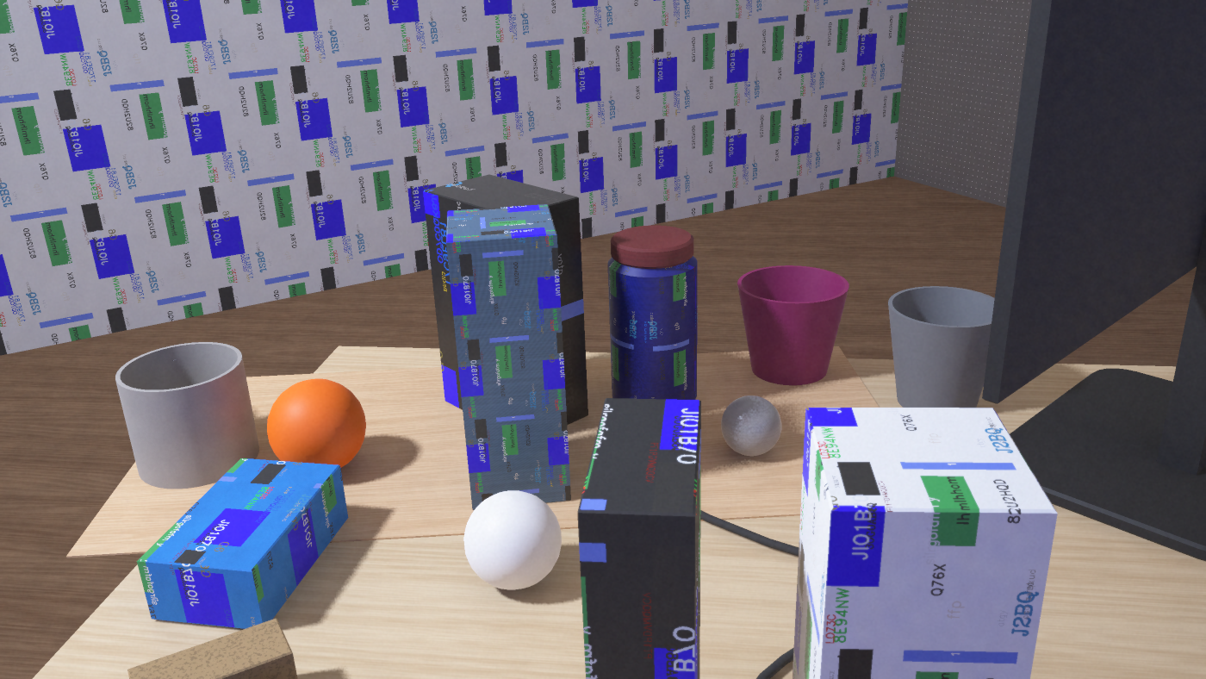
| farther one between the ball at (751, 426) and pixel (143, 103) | pixel (143, 103) |
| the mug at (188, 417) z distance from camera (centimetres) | 70 |
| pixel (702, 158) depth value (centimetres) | 394 |
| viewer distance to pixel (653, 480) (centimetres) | 35 |
